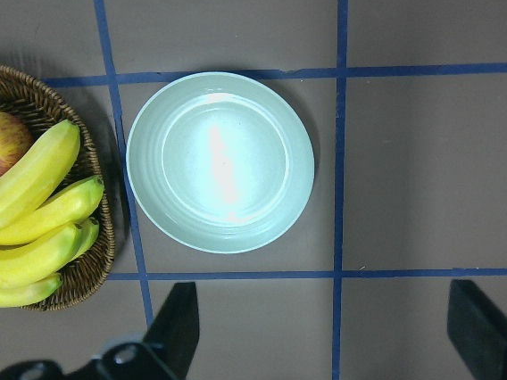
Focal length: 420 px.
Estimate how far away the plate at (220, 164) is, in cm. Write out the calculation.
Physical span ≈ 19.5 cm
Edges: (127, 162), (313, 162)
Span in the image = 313 − 127 = 186 px
Depth = focal length × physical span / span in the image = 420 × 19.5 / 186 = 44.0 cm
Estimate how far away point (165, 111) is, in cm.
42.7
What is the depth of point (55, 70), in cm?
43.2
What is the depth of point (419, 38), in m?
0.41
